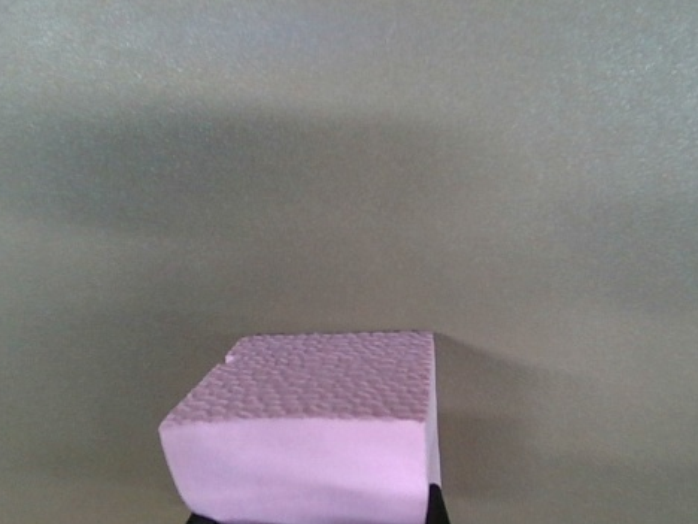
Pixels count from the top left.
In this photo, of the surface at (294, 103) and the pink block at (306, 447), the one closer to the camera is the pink block at (306, 447).
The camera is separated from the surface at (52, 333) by 19.3 cm.
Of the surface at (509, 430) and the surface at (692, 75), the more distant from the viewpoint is the surface at (509, 430).
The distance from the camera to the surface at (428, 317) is 17.0 cm.
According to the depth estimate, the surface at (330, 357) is 15.6 cm from the camera.
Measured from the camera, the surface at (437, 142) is 15.9 cm away.
